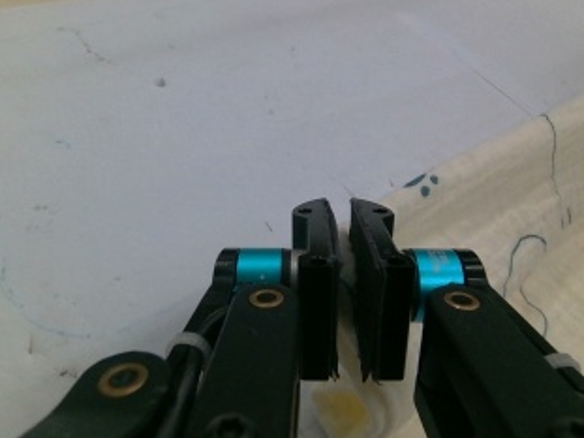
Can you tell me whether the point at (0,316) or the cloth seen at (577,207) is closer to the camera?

point at (0,316)

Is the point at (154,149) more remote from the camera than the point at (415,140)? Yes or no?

no

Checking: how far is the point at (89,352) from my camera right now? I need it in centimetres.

12.9

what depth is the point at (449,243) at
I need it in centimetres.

16.4

